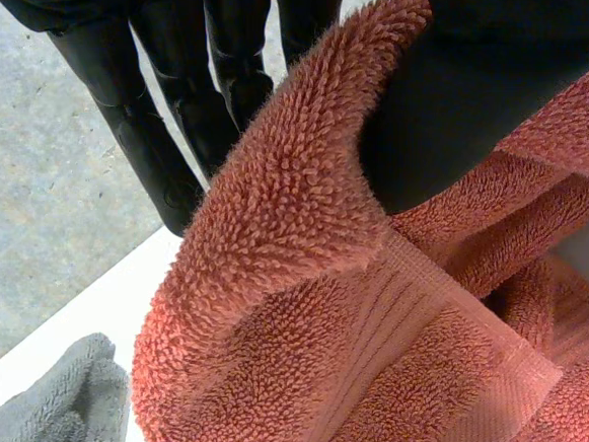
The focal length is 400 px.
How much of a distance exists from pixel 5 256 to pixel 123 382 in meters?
0.375

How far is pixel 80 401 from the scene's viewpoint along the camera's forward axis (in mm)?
314

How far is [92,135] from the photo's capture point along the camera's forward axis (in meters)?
0.594

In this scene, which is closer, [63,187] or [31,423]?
[31,423]

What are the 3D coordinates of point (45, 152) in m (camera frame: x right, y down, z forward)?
(-0.358, -0.098, 0.570)

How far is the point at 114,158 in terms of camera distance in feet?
2.010

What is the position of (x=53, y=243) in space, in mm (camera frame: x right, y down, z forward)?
(-366, 35, 599)

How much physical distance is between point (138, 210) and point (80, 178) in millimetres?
95

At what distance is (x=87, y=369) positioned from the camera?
1.079 ft

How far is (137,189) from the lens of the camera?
25.10 inches

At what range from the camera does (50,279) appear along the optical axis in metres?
0.606

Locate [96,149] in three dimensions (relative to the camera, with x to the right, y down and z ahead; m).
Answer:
(-0.298, -0.108, 0.599)

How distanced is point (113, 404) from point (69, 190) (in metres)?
0.393

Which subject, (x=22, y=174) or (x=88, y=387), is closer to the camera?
(x=88, y=387)

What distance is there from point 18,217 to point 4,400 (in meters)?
0.251

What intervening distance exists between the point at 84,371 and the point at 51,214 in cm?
35.3

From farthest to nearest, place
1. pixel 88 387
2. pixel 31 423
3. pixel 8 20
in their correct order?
1. pixel 8 20
2. pixel 88 387
3. pixel 31 423

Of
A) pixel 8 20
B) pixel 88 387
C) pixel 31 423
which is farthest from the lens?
pixel 8 20

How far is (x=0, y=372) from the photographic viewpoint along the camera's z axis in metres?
0.548

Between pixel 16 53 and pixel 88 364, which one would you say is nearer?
pixel 88 364

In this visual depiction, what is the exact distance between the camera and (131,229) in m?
0.645

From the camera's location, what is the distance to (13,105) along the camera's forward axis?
1.780 feet

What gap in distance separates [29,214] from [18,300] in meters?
0.134
